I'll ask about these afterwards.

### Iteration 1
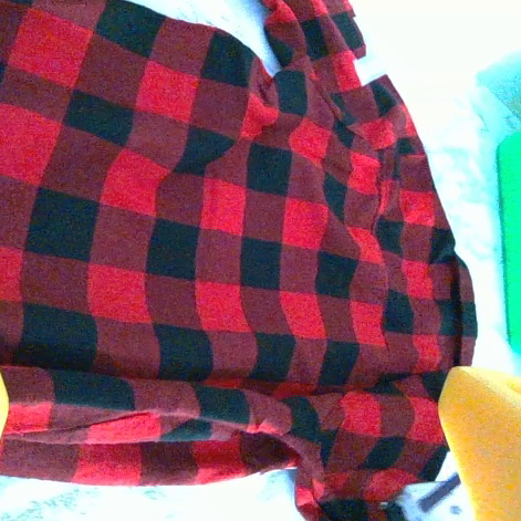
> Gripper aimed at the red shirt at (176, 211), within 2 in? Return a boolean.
false

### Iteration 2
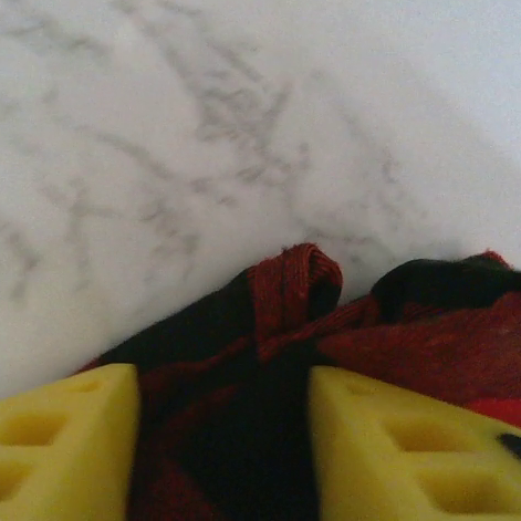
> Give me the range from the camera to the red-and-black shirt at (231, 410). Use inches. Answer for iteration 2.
3.4 in, roughly.
